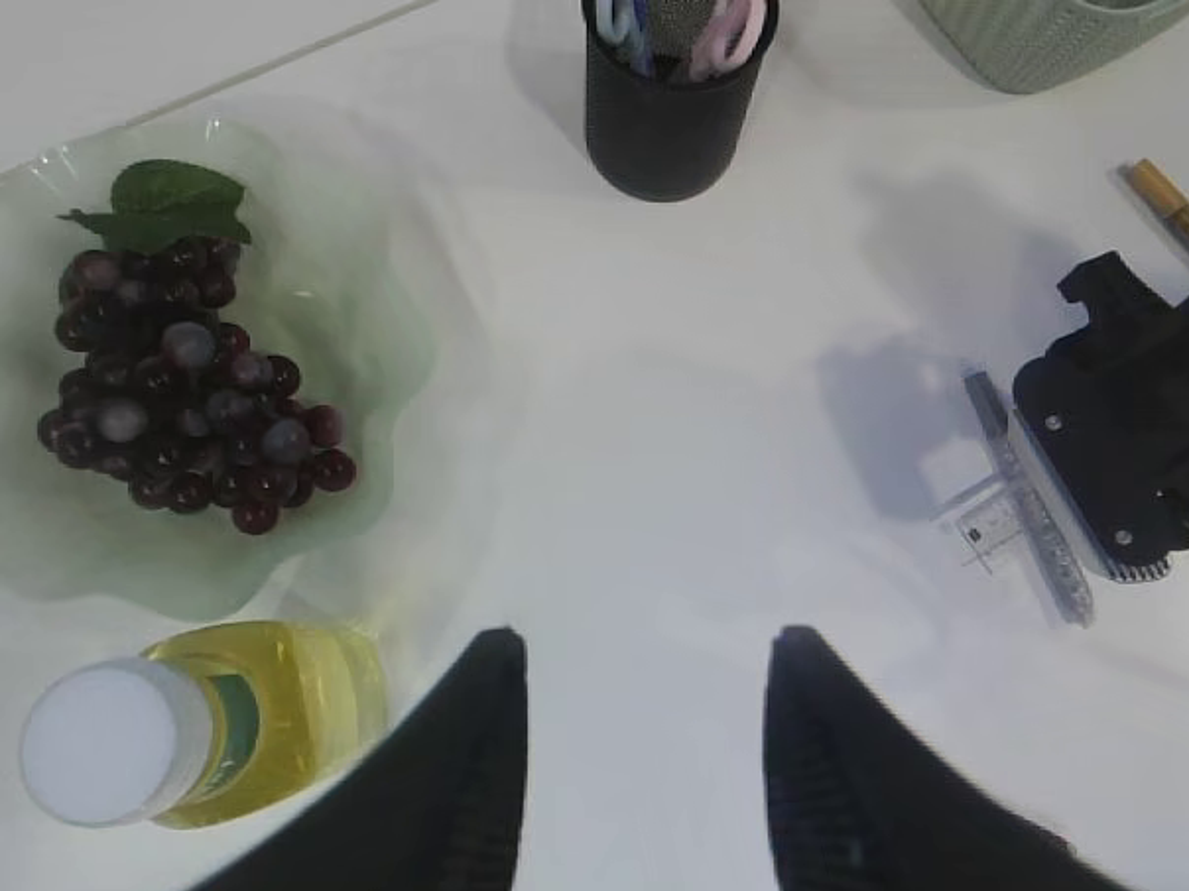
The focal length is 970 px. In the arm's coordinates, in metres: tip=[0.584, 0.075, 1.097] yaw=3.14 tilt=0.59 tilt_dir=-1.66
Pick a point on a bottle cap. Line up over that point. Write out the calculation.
Bottle cap: pixel (121, 732)
Spot straight below the gripper: (594, 662)
Offset right in the image ≈ -0.120 m
Offset up in the image ≈ -0.015 m
Image right, in the arm's axes = (cos(yaw), sin(yaw)) = (cos(3.14), sin(3.14)) = (-1.000, 0.002)
Image up, in the arm's axes = (-sin(yaw), cos(yaw)) = (-0.002, -1.000)
Move = offset right × image right + offset up × image up = -0.120 × (-1.000, 0.002) + (-0.015) × (-0.002, -1.000) = (0.120, 0.015) m
New position = tip + move = (0.584, 0.075) + (0.120, 0.015) = (0.704, 0.090) m
Length of the move = √(0.120² + 0.015²) = 0.121 m
Lined up before moving (within 0.02 m)? 0.121 ≥ 0.02, so no
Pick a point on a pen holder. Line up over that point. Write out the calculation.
Pen holder: pixel (662, 136)
Spot straight below the gripper: (594, 662)
Offset right in the image ≈ 0.026 m
Offset up in the image ≈ 0.233 m
Image right, in the arm's axes = (cos(yaw), sin(yaw)) = (cos(3.14), sin(3.14)) = (-1.000, 0.002)
Image up, in the arm's axes = (-sin(yaw), cos(yaw)) = (-0.002, -1.000)
Move = offset right × image right + offset up × image up = 0.026 × (-1.000, 0.002) + 0.233 × (-0.002, -1.000) = (-0.026, -0.233) m
New position = tip + move = (0.584, 0.075) + (-0.026, -0.233) = (0.558, -0.158) m
Length of the move = √((-0.026)² + (-0.233)²) = 0.234 m
Lined up before moving (within 0.02 m)? 0.234 ≥ 0.02, so no
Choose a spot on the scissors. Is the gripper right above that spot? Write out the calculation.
Scissors: pixel (723, 48)
Spot straight below the gripper: (594, 662)
Offset right in the image ≈ 0.048 m
Offset up in the image ≈ 0.251 m
Image right, in the arm's axes = (cos(yaw), sin(yaw)) = (cos(3.14), sin(3.14)) = (-1.000, 0.002)
Image up, in the arm's axes = (-sin(yaw), cos(yaw)) = (-0.002, -1.000)
Move = offset right × image right + offset up × image up = 0.048 × (-1.000, 0.002) + 0.251 × (-0.002, -1.000) = (-0.049, -0.251) m
New position = tip + move = (0.584, 0.075) + (-0.049, -0.251) = (0.535, -0.176) m
Length of the move = √((-0.049)² + (-0.251)²) = 0.256 m
Lined up (within 0.02 m)? 0.256 ≥ 0.02, so no
